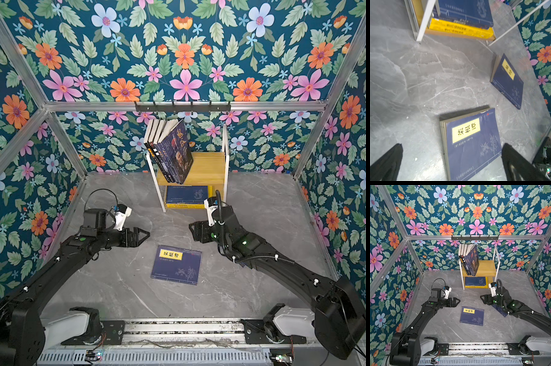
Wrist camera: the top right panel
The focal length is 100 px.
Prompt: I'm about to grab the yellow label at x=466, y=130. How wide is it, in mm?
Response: 33 millimetres.

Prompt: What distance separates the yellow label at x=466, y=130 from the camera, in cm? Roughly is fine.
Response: 24 centimetres.

